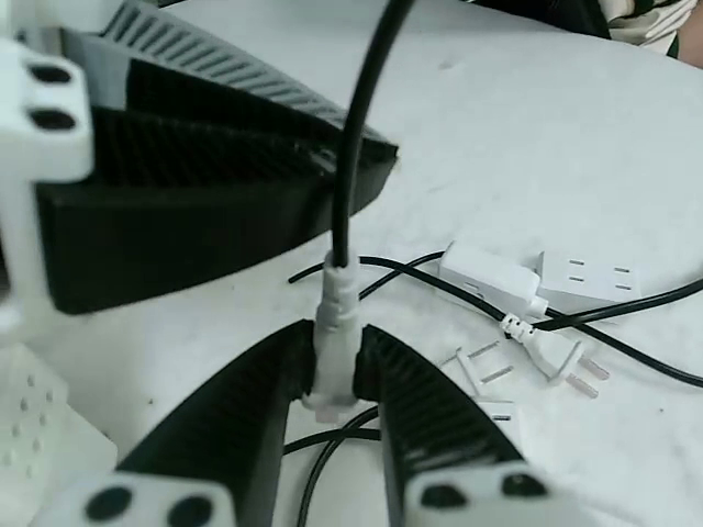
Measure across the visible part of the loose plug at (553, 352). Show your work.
Actual size ≈ 2.2 cm
Edge pixels: (545, 374), (560, 335)
Size in the image = √((560 - 545)² + (374 - 335)²) = 42 px
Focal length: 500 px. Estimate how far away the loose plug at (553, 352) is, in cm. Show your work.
Distance = focal length · actual size / size in the image = 500 · 2.2 / 42 = 26.2 cm
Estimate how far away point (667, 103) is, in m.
0.378
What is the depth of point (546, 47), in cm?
46.0
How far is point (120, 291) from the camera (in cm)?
7.7
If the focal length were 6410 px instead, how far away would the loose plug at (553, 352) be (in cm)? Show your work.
Distance = focal length · actual size / size in the image = 6410 · 2.2 / 42 = 335.8 cm
